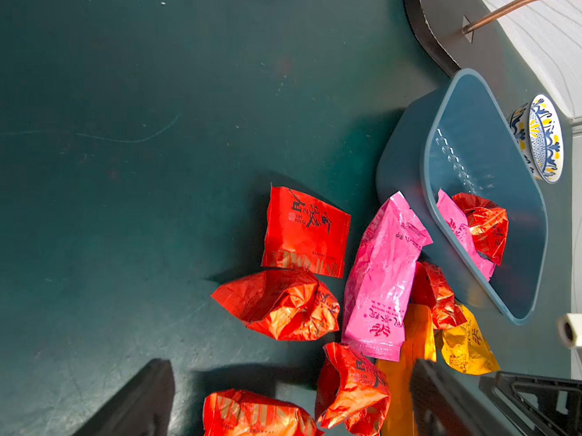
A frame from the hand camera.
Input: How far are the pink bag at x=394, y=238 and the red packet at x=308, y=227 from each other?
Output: 0.070 meters.
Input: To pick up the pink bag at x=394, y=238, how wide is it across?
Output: 0.046 meters.
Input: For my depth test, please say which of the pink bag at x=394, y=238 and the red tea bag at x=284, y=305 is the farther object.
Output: The pink bag.
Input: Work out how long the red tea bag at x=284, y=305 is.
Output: 0.075 meters.
